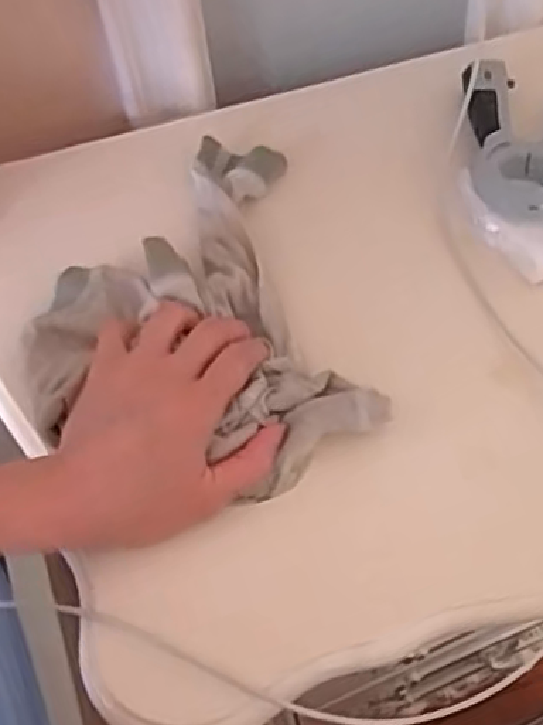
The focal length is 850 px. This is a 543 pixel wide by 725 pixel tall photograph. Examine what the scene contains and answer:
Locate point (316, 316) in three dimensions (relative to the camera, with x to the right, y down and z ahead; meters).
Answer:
(0.027, -0.025, 0.492)

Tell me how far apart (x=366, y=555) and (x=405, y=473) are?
5.1 centimetres

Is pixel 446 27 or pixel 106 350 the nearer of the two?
pixel 106 350

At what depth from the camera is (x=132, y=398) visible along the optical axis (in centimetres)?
42.8

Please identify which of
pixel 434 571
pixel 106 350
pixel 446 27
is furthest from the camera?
pixel 446 27

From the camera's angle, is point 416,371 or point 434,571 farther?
point 416,371

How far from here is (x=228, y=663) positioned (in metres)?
0.392

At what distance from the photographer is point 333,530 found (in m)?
0.429

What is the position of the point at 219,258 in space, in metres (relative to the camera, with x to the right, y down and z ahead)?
(-0.027, -0.058, 0.511)

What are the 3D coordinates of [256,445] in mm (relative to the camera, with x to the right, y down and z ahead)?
(-6, 43, 435)

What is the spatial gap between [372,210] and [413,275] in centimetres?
5.2

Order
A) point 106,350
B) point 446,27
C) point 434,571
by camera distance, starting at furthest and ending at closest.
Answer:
point 446,27 > point 106,350 > point 434,571

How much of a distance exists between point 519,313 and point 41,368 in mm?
262

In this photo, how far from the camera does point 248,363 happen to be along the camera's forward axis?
44.7cm

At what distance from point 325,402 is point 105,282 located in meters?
0.148

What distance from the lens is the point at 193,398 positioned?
42.8cm

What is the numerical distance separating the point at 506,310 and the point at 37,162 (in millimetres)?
314

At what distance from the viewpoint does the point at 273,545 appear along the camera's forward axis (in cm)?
42.6

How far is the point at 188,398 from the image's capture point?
1.402 ft

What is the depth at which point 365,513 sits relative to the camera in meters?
0.434

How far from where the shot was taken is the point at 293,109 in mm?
602

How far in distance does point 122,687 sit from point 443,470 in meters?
0.188

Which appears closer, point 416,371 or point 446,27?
point 416,371
